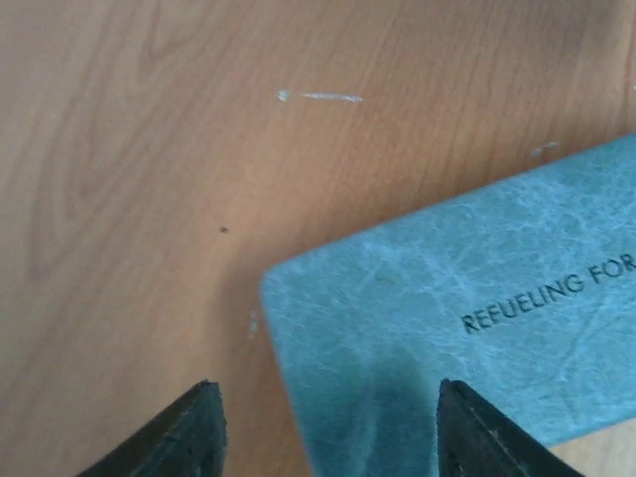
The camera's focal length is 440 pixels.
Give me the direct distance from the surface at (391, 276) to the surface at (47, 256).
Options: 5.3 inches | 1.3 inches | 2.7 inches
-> 5.3 inches
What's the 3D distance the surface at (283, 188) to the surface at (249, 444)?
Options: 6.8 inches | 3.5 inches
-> 3.5 inches
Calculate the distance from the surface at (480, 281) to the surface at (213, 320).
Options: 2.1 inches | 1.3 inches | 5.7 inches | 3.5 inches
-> 3.5 inches
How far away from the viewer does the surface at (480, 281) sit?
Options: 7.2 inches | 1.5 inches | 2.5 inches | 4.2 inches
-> 4.2 inches
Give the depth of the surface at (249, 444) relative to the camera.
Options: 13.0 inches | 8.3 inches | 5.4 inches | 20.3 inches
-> 5.4 inches
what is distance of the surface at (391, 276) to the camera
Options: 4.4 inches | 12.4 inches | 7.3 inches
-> 4.4 inches
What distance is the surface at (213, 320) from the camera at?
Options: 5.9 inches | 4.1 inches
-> 5.9 inches
